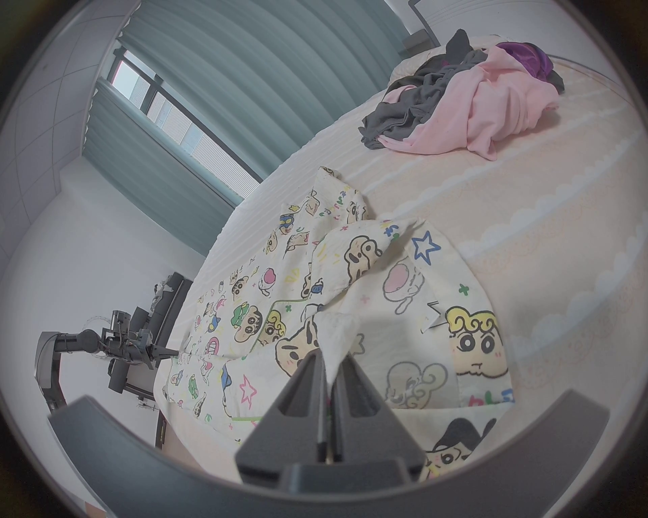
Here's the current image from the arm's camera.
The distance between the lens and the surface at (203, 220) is 189cm.
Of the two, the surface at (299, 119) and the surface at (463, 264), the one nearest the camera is the surface at (463, 264).
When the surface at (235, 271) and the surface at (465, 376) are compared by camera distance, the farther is the surface at (235, 271).
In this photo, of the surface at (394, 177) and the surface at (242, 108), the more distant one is the surface at (242, 108).
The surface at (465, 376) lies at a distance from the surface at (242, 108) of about 177cm.
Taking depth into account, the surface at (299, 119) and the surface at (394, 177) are 139cm apart.
